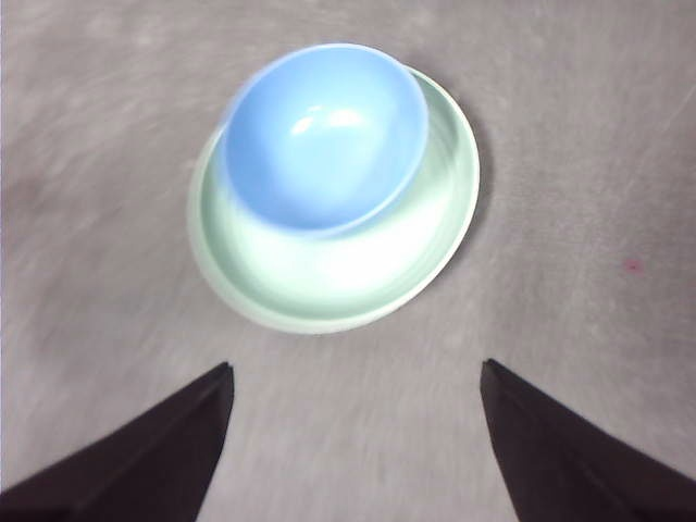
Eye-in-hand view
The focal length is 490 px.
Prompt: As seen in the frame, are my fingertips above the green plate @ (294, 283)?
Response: No.

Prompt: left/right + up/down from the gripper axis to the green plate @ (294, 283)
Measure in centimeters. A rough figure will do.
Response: Left: 4 cm; down: 7 cm.

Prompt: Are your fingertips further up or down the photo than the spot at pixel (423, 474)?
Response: Up.

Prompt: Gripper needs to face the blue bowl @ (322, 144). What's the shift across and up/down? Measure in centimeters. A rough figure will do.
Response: Left: 3 cm; up: 2 cm.

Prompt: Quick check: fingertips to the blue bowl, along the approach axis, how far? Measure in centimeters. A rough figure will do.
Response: 28 cm.

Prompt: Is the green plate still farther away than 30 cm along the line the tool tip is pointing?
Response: No.

